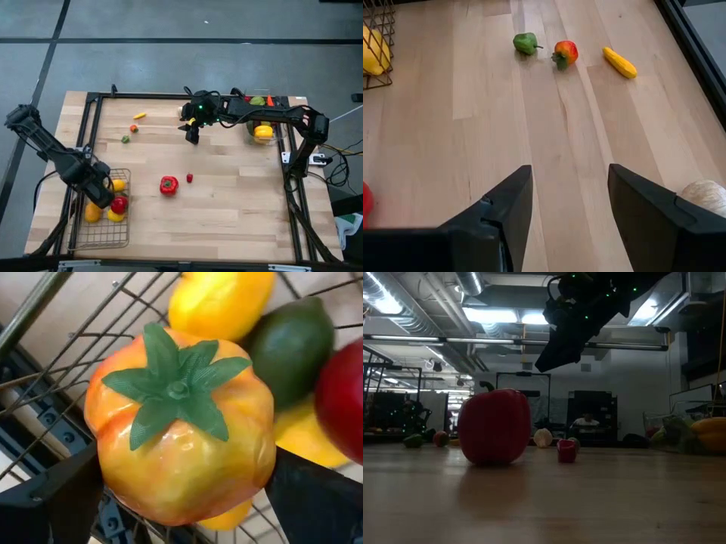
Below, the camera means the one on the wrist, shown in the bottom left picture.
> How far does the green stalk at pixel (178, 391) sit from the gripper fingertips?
About 4.1 cm.
